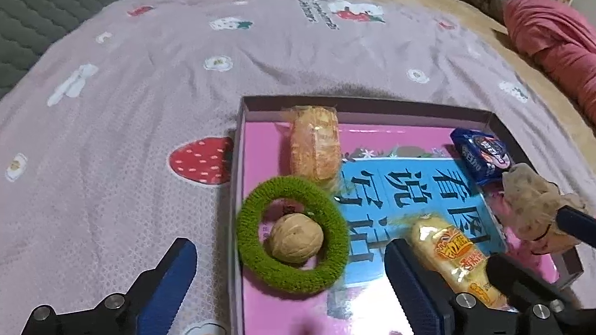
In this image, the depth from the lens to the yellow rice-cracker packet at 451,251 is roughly 15.9 centimetres.
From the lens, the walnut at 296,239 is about 17.3 centimetres away.
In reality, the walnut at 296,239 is 3.4 centimetres wide.
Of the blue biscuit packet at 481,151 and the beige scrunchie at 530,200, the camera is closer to the beige scrunchie.
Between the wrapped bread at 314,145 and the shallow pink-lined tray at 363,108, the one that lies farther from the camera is the shallow pink-lined tray.
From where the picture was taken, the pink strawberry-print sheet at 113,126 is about 25.2 centimetres away.
